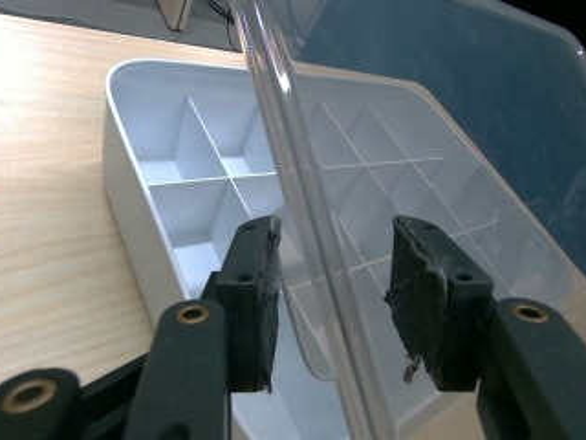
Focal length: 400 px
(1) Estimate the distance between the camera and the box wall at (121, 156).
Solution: 8.2 in.
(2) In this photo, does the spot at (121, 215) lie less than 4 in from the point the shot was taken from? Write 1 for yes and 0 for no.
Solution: 0
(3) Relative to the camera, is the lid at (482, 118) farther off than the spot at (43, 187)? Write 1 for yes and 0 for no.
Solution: 0
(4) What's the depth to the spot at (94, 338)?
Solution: 8.3 in.
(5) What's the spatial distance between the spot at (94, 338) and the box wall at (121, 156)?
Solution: 3.8 in.
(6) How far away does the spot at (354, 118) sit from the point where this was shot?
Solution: 6.5 in.
